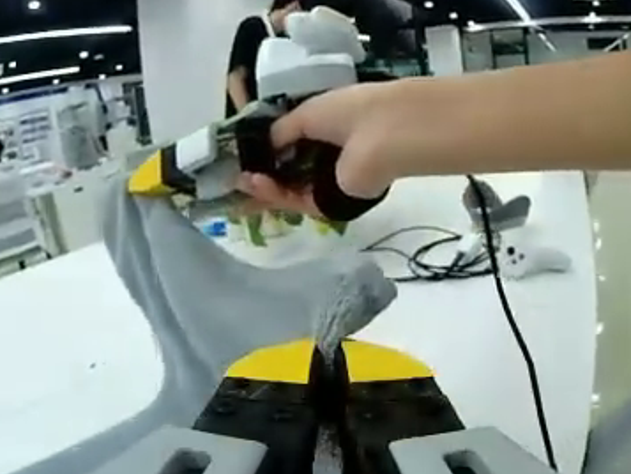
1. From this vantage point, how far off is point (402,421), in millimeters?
The depth is 76 mm.
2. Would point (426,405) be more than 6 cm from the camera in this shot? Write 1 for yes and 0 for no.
1
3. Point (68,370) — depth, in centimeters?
Its depth is about 46.0 cm.
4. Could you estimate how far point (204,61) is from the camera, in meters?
About 3.021 m from the camera.
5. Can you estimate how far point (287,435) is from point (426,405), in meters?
~0.033 m
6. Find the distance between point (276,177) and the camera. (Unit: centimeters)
I'd say 22.5 cm.
